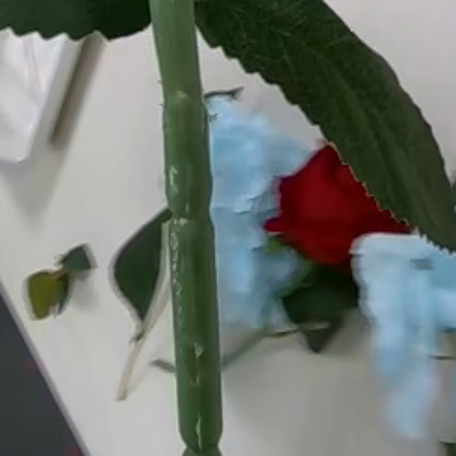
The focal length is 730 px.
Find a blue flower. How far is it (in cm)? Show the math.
Location: (247, 160)
Endpoints: (258, 114), (265, 327)
Size in the image = √((265 − 258)² + (327 − 114)²) = 213 px
Real size ≈ 14.8 cm
Depth = focal length × real size / size in the image = 730 × 14.8 / 213 = 50.7 cm
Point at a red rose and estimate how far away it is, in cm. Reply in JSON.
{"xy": [323, 210], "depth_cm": 40.3}
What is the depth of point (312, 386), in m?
0.476
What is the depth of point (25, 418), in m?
2.562
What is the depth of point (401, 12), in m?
0.463
